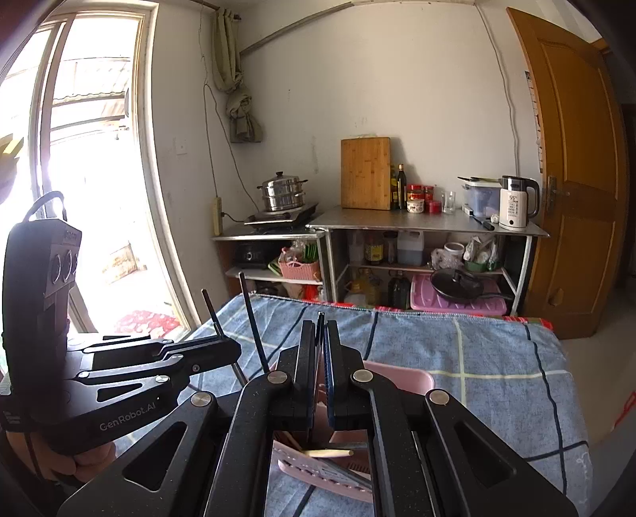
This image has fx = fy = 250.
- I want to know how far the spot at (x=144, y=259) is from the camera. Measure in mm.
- 2969 mm or so.
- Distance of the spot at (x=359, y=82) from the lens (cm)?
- Approximately 117.9 cm.
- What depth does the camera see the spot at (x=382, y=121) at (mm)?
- It's roughly 1242 mm from the lens.
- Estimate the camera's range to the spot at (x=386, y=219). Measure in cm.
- 117.7 cm from the camera.
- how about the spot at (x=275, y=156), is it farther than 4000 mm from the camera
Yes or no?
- No
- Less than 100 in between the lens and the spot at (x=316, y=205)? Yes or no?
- Yes
